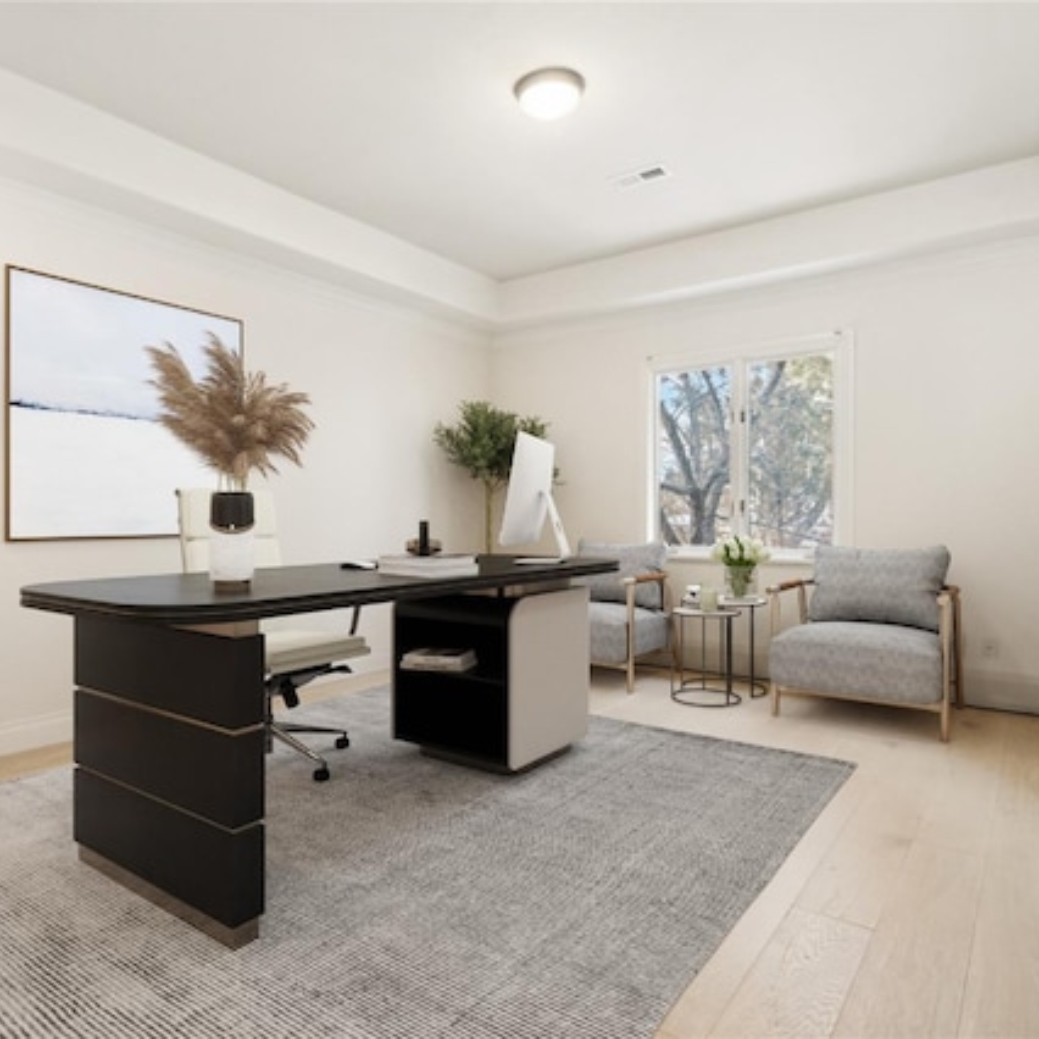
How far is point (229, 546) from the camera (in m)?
2.102
